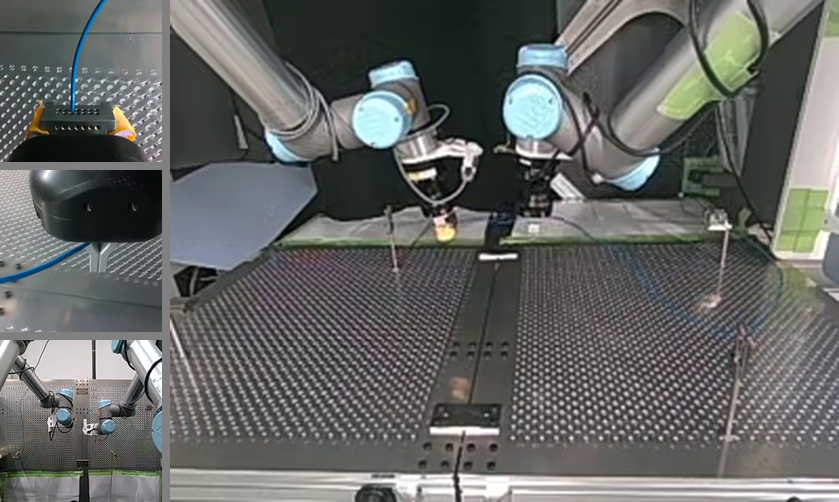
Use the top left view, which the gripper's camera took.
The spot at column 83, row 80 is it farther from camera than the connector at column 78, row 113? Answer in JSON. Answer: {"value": true}
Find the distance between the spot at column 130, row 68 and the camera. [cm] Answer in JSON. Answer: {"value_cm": 30.1}
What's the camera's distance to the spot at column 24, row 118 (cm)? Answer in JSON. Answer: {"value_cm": 34.5}
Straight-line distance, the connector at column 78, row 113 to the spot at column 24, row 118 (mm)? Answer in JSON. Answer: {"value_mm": 250}
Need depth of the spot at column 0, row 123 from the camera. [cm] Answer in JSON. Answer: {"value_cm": 35.3}
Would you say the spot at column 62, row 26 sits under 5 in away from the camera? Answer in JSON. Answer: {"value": false}
